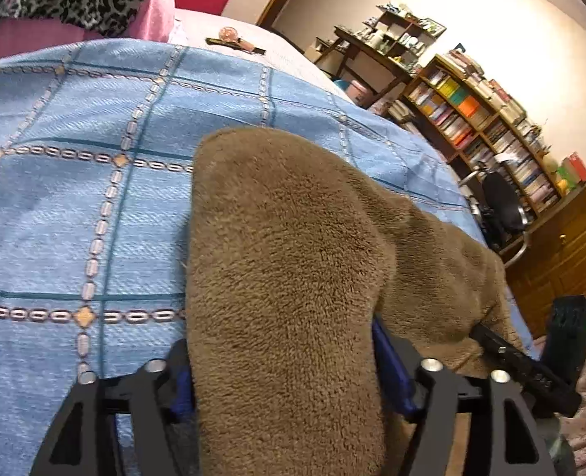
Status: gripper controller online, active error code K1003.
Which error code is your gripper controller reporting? K1003
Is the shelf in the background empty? No, it's full of books.
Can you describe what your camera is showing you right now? I see a brown, fuzzy piece of fabric bunched up between my black gripper fingers, over a blue cloth with a checked pattern of lines. Behind it is a room with a shelf full of books, a black chair and some wooden furniture.
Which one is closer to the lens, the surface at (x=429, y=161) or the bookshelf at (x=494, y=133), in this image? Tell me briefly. Should be the surface at (x=429, y=161).
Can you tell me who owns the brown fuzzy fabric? No, I can't tell who owns it from the photo.
